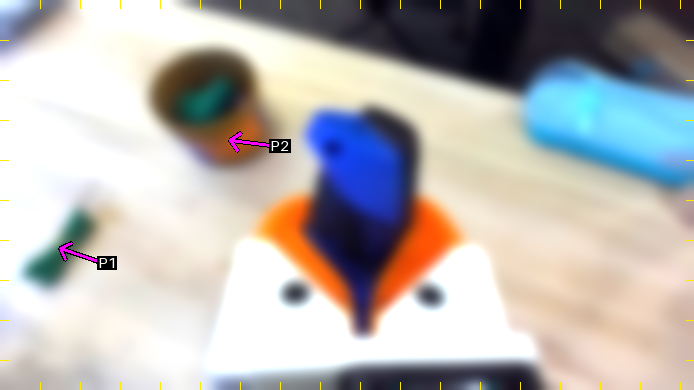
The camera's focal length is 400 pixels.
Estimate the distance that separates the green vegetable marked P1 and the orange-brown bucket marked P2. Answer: 24.9 cm
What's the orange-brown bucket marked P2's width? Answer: 12.8 cm
